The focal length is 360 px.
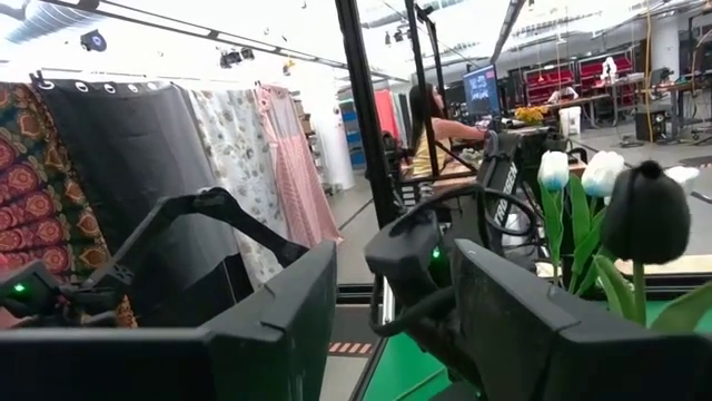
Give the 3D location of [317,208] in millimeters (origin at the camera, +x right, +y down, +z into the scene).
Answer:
(-395, 110, 3874)

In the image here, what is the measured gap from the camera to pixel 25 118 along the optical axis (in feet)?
5.608

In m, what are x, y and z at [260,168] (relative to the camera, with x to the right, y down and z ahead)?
(-0.886, -0.281, 3.420)

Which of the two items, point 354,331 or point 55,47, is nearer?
point 354,331

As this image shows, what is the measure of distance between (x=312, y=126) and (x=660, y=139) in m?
4.916

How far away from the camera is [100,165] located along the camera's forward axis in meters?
2.040

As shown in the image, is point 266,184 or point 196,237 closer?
point 196,237

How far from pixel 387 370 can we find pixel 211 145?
2.613 meters

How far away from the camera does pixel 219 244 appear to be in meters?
2.873

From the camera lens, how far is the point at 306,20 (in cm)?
501.9

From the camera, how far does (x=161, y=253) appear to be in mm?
2377

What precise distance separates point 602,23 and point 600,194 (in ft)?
19.072

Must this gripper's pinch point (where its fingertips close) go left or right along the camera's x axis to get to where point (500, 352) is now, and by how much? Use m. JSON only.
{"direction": "right", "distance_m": 0.021}

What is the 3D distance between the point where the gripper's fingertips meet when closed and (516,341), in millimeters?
45

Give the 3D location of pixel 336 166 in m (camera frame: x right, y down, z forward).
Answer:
(-0.264, -0.469, 5.312)

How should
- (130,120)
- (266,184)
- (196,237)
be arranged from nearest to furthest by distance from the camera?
1. (130,120)
2. (196,237)
3. (266,184)

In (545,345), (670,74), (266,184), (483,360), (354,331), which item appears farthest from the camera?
(670,74)

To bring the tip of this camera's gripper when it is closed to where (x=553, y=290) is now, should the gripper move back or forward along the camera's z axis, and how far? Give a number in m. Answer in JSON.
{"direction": "back", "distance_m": 0.037}

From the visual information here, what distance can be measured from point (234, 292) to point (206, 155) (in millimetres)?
1134

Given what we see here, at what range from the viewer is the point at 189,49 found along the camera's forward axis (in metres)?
4.195

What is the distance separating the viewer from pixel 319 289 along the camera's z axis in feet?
0.276

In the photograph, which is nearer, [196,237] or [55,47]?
[196,237]

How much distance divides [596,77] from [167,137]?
538.2 centimetres

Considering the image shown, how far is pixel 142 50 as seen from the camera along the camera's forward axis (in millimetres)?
3907

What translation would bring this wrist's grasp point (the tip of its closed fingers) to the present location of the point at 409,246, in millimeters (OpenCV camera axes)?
(37, 22, 199)

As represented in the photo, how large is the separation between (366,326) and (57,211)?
1.762 meters

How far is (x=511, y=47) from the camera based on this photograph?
498.6 centimetres
